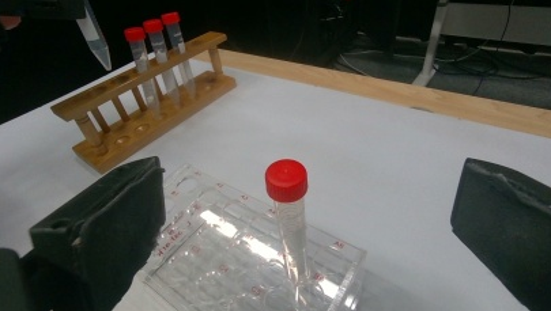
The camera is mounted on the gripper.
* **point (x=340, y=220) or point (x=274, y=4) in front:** point (x=340, y=220)
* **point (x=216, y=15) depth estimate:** 5.4 ft
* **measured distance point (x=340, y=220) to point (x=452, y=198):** 0.4 ft
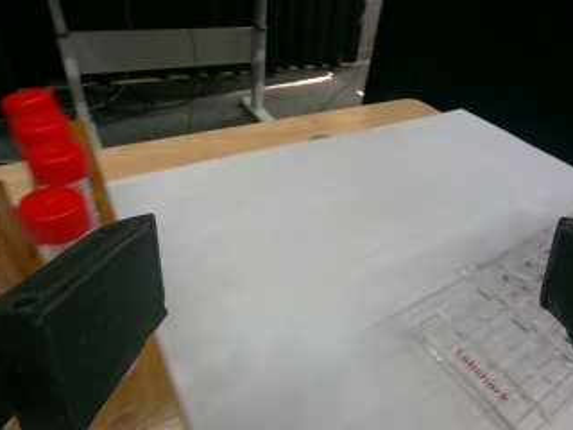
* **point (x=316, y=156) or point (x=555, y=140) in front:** point (x=316, y=156)
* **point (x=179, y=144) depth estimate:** 1.5 ft
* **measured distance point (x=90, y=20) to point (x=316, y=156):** 5.4 ft
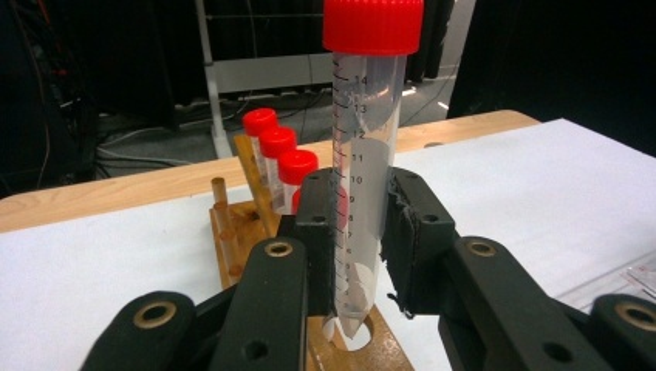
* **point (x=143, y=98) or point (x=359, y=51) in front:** point (x=359, y=51)
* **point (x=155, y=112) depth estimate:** 5.0 ft
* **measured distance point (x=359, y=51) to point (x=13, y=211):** 1.5 ft
